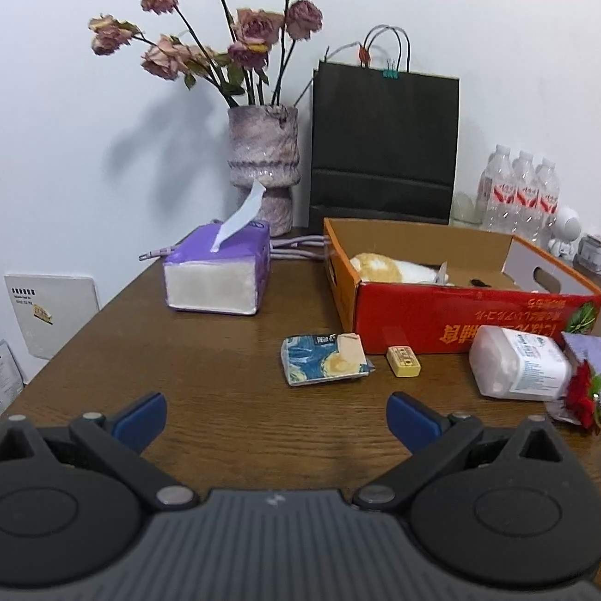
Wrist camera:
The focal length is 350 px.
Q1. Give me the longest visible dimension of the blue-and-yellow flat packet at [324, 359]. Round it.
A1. In real life, the blue-and-yellow flat packet at [324, 359] is about 7 cm long.

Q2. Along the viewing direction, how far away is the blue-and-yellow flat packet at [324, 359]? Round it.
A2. From the viewpoint of this photo, the blue-and-yellow flat packet at [324, 359] is 28 cm away.

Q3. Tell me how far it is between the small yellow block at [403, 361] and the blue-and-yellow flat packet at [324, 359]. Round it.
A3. The distance separating the small yellow block at [403, 361] and the blue-and-yellow flat packet at [324, 359] is roughly 7 cm.

